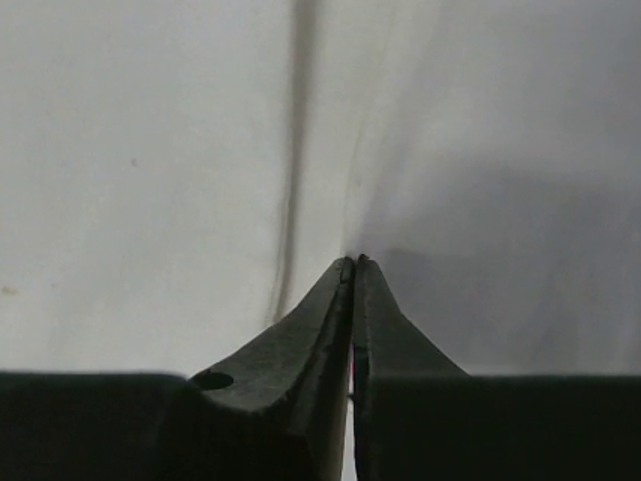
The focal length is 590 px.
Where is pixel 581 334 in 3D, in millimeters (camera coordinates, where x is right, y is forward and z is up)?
(68, 151, -25)

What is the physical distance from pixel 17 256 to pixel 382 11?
12.4 cm

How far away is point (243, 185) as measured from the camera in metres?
0.151

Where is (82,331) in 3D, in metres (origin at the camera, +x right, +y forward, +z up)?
(-0.071, 0.185, -0.027)

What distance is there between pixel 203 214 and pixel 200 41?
4.5cm

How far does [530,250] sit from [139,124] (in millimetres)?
102

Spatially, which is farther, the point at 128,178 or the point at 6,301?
the point at 6,301

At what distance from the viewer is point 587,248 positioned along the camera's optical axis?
14.0cm

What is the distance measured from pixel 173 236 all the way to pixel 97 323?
0.137 ft

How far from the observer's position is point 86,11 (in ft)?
0.449

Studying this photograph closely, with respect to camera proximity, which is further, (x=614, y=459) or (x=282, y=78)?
(x=282, y=78)

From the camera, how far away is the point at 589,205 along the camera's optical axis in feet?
0.443

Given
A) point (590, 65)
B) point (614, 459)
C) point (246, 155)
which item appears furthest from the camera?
point (246, 155)

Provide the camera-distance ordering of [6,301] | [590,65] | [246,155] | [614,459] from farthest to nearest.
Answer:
[6,301] → [246,155] → [590,65] → [614,459]

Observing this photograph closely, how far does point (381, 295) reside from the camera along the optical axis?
11.9cm

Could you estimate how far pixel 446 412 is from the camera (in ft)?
0.108

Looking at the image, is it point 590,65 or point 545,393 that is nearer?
point 545,393

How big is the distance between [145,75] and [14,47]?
0.033 meters

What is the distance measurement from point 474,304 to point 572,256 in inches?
1.10

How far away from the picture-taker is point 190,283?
16.8cm

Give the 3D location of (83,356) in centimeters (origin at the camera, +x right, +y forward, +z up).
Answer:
(-7.2, 19.1, -3.5)

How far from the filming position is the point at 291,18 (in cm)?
12.6

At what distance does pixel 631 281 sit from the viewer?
0.142 m
